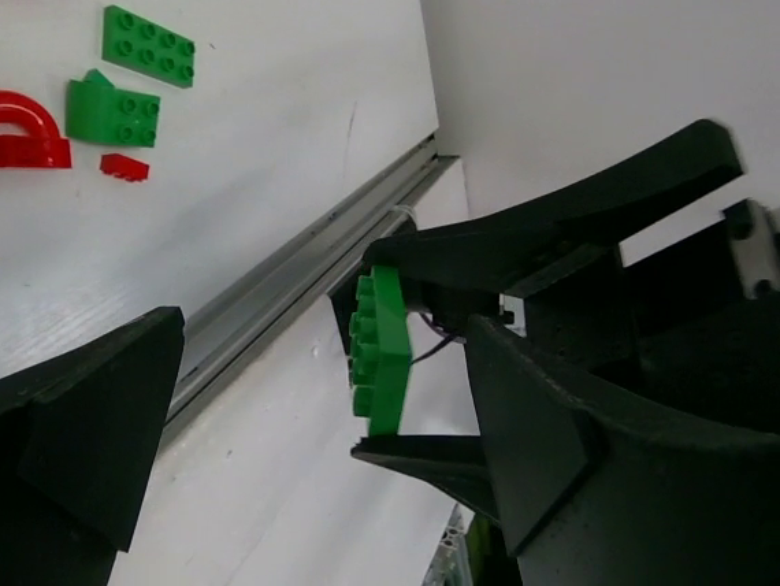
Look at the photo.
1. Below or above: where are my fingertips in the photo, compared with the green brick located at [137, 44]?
below
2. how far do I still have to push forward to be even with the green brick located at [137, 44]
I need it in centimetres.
23.0
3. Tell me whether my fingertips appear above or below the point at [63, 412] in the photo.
above
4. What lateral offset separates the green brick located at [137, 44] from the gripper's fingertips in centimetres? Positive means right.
-12.2
